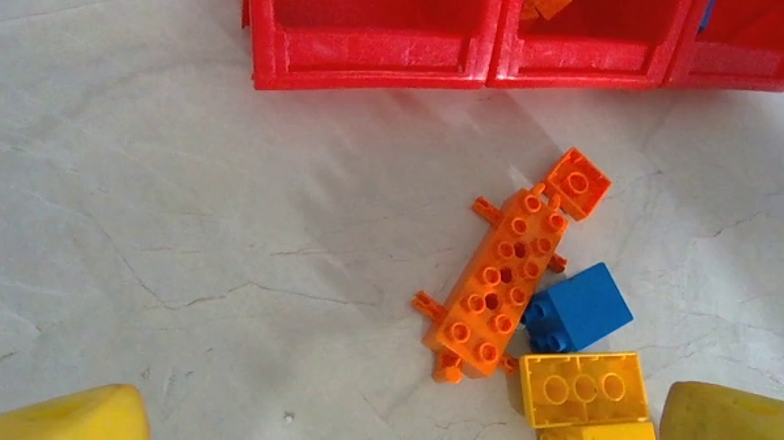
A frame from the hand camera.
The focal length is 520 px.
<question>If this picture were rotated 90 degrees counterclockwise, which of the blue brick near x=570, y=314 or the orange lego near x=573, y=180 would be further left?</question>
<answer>the orange lego</answer>
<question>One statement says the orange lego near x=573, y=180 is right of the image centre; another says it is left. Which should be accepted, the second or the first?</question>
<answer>the first</answer>
